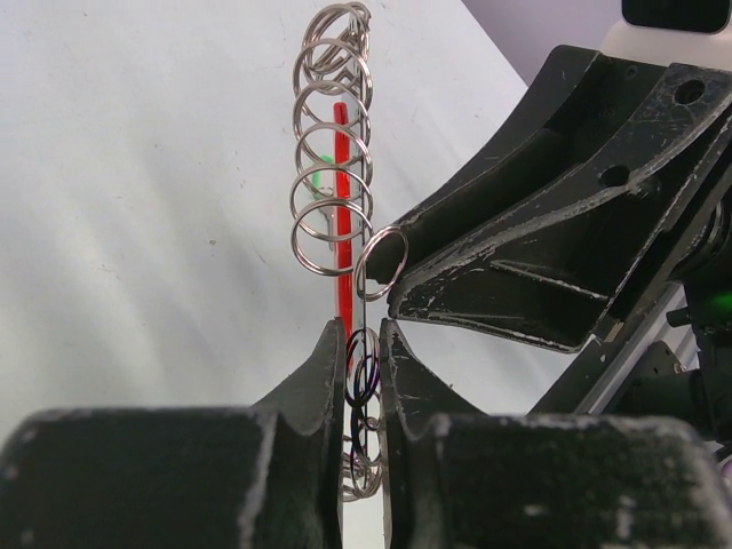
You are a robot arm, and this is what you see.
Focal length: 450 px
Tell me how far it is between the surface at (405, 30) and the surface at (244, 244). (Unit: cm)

Around 38.9 cm

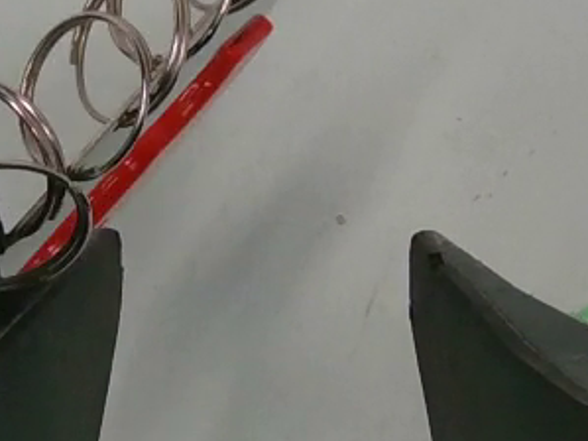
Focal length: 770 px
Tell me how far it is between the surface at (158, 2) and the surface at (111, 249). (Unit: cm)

Around 23.2 cm

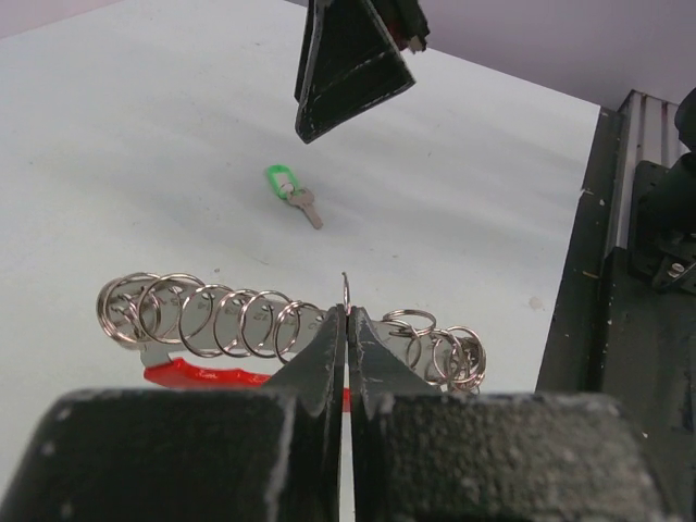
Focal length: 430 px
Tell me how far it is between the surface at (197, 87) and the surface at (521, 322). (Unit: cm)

Around 44.1 cm

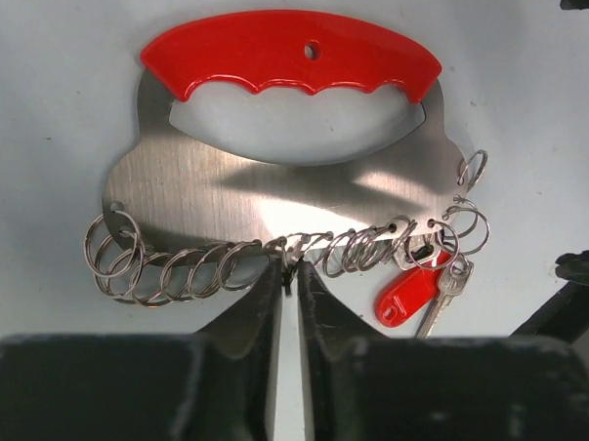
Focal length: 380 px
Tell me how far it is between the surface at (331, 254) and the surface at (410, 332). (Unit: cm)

Around 6.8 cm

